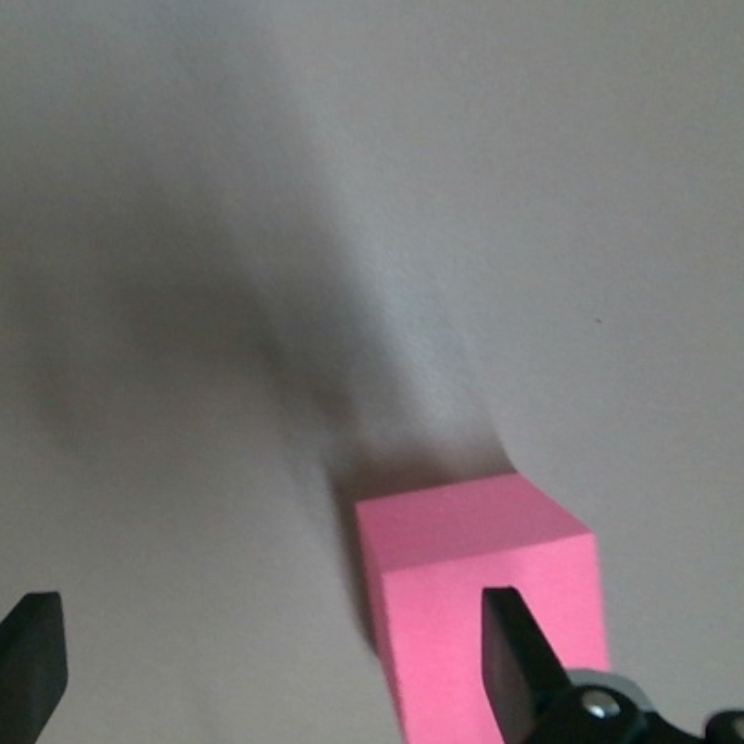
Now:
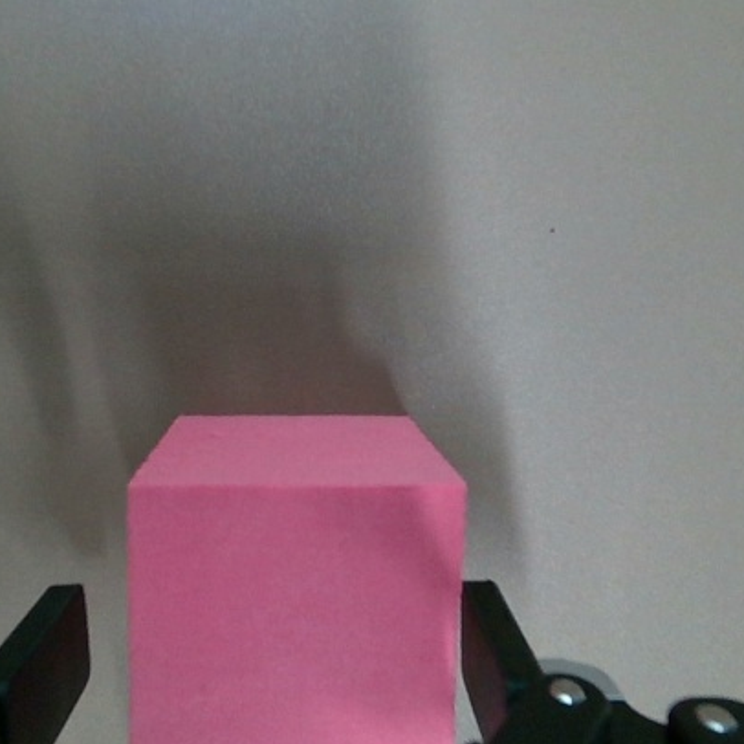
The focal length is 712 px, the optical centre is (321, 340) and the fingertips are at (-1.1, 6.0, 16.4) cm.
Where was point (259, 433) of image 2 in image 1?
[426, 511]
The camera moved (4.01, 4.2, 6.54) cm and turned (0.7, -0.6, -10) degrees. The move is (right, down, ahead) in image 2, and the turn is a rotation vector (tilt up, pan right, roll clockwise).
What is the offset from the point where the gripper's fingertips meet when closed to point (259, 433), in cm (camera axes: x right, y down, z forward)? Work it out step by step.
Match in image 1: (426, 511)
Lens distortion: small
Corrected for the turn = (426, 511) rotated by (-0.7, 0.6, 10) degrees = (402, 537)
Disparity in x = 402 − 259 = 143 px
Pixels from centre = 402 − 321 = 81 px
Depth = (focal length × move right − pixels from centre × move ahead) ÷ disparity = (712 × 4.01 − 81 × 6.54) ÷ 143 = (2855.12 − 529.74) ÷ 143 = 2325.38 ÷ 143 = 16.3 cm
Right of the camera = (x − centre x) × depth ÷ focal length = (259 − 321) × 16.3 ÷ 712 = -1.4 cm
Down from the camera = (y − centre y) × depth ÷ focal length = (433 − 340) × 16.3 ÷ 712 = 2.1 cm
From the fingertips = (right, down, depth) − fingertips = (-1.4, 2.1, 16.3) − (-1.1, 6.0, 16.4) = (-0.3, -3.9, -0.1) cm
Between the fingers? no
